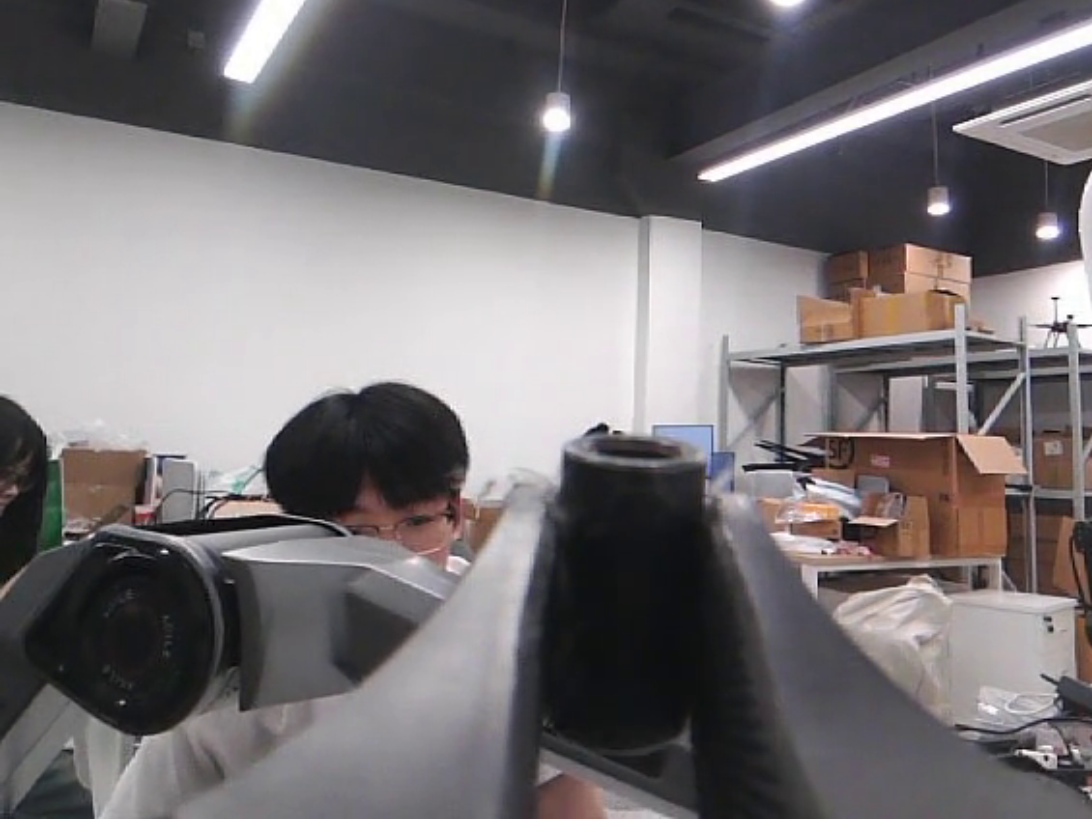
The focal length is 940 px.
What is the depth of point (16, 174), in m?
3.361
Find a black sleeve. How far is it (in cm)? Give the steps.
Location: (621, 609)
Edges: (616, 752), (636, 436)
Apparent span = √((636 - 616)² + (752 - 436)²) = 317 px
Actual span ≈ 3.7 cm
Distance from the camera = focal length × actual span / apparent span = 940 × 3.7 / 317 = 11.0 cm
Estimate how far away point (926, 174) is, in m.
5.729
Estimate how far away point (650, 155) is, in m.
4.943
